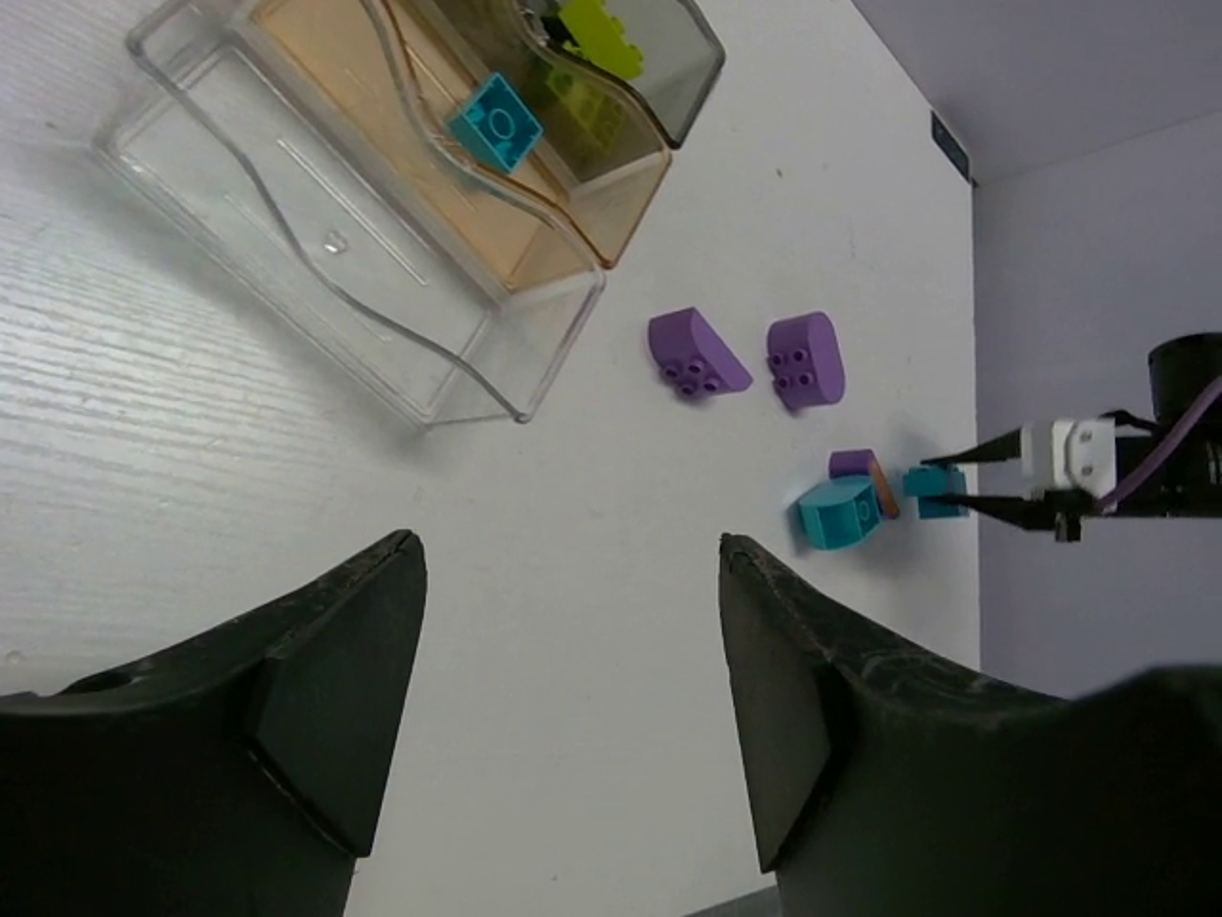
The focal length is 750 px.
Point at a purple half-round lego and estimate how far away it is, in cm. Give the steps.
Position in the image: (694, 358)
Endpoints: (657, 317), (721, 393)
Apparent size = √((721 - 657)² + (393 - 317)²) = 99 px
Physical size ≈ 5.5 cm
Distance = focal length × physical size / apparent size = 750 × 5.5 / 99 = 41.7 cm
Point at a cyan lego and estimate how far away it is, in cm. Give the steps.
Position in the image: (493, 125)
Endpoints: (472, 99), (526, 153)
Apparent size = √((526 - 472)² + (153 - 99)²) = 76 px
Physical size ≈ 3.2 cm
Distance = focal length × physical size / apparent size = 750 × 3.2 / 76 = 31.6 cm
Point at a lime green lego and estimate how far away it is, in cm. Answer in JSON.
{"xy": [596, 29], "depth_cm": 36.2}
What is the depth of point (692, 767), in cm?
42.2
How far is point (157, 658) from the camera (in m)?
0.084
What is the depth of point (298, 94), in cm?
28.8
